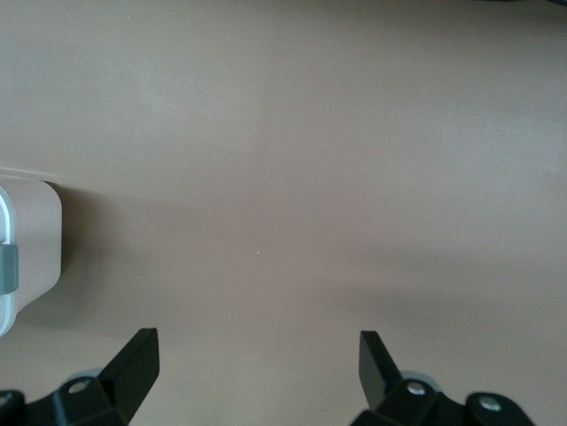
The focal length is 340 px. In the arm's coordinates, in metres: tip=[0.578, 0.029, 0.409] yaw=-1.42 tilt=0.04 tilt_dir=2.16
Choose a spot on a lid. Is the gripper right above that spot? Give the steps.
Lid: pixel (9, 248)
Where the gripper would land: (284, 218)
Gap right in the picture ≈ -0.343 m
Gap up in the picture ≈ -0.013 m
Picture right, in the arm's axes = (cos(yaw), sin(yaw)) = (cos(-1.42), sin(-1.42)) = (0.150, -0.989)
Picture up, in the arm's axes = (-sin(yaw), cos(yaw)) = (0.989, 0.150)
Move = gap right × picture right + gap up × picture up = -0.343 × (0.150, -0.989) + (-0.013) × (0.989, 0.150) = (-0.064, 0.337) m
New position = tip + move = (0.578, 0.029) + (-0.064, 0.337) = (0.514, 0.366) m
Distance to move = √((-0.064)² + 0.337²) = 0.343 m
Lined up (within 0.02 m)? 0.343 ≥ 0.02, so no
